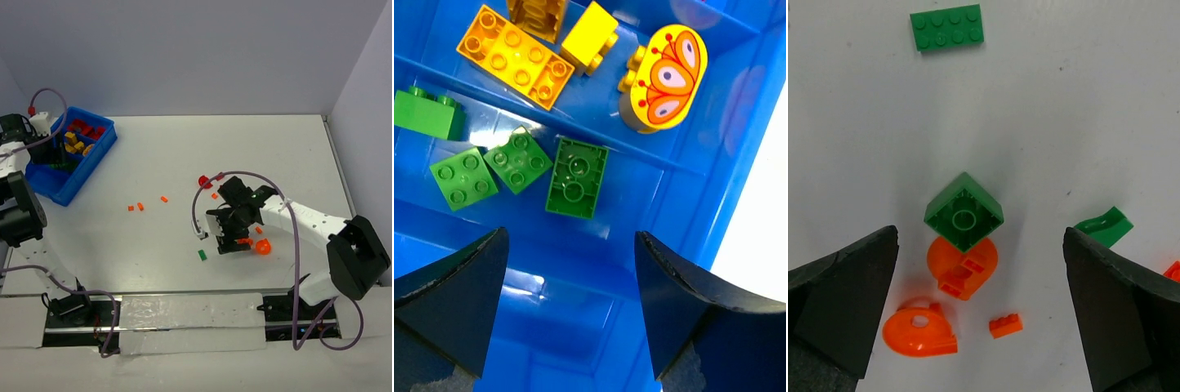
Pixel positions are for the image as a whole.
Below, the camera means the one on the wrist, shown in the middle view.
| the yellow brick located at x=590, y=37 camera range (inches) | 7.2 |
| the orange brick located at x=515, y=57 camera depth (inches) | 7.4 |
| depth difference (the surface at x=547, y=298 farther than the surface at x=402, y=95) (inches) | 2.6 |
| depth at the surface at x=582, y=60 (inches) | 7.3 |
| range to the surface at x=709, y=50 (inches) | 8.3 |
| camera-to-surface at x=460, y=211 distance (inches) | 8.4 |
